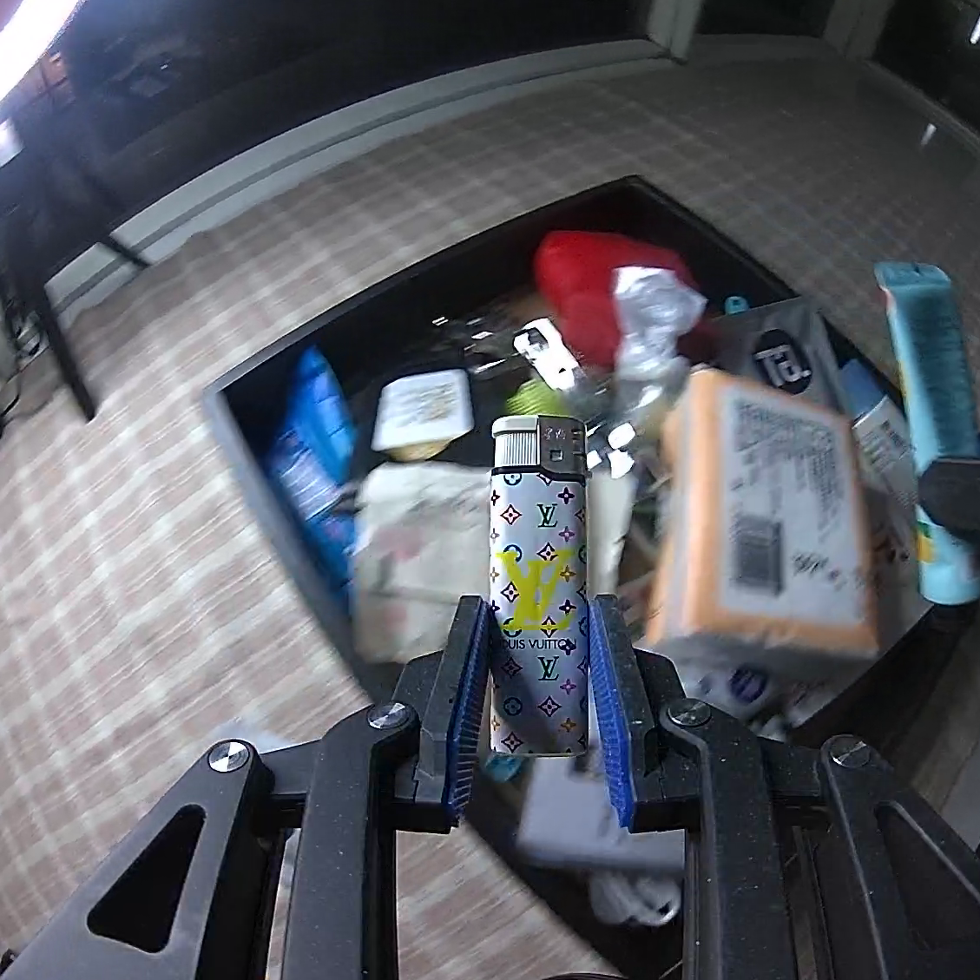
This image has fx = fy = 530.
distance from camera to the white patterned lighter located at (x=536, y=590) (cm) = 10.8
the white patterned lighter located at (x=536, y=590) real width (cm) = 2.1
